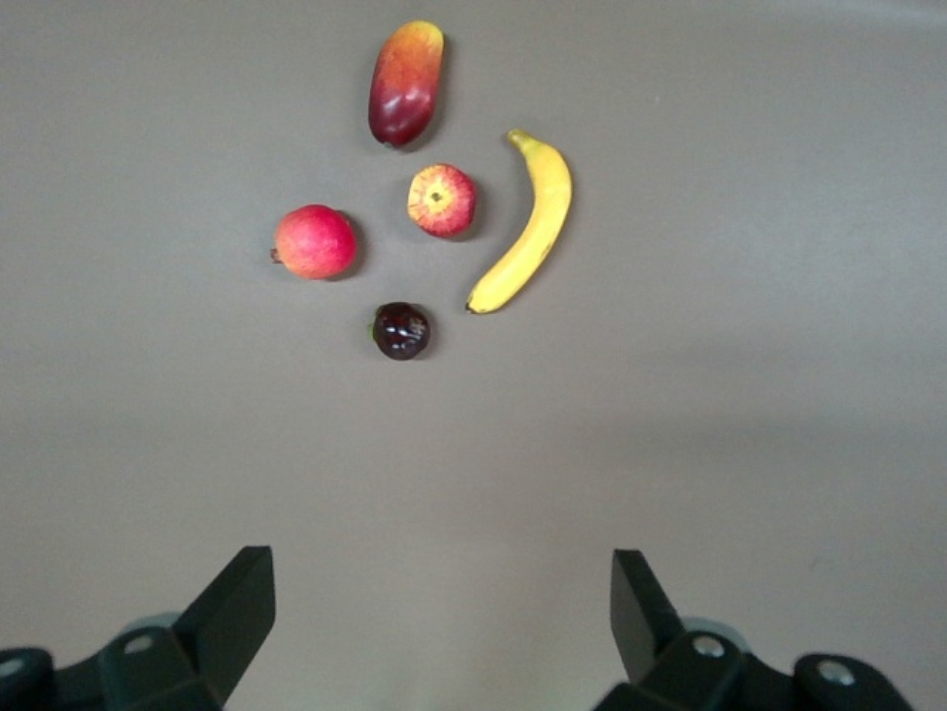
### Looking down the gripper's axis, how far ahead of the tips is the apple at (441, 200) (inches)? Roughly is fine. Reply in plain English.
The forward distance from the fingertips along the gripper's axis to the apple at (441, 200) is 16 inches.

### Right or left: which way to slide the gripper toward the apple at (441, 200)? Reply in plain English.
Horizontally, the apple at (441, 200) is offset from the gripper to the left.

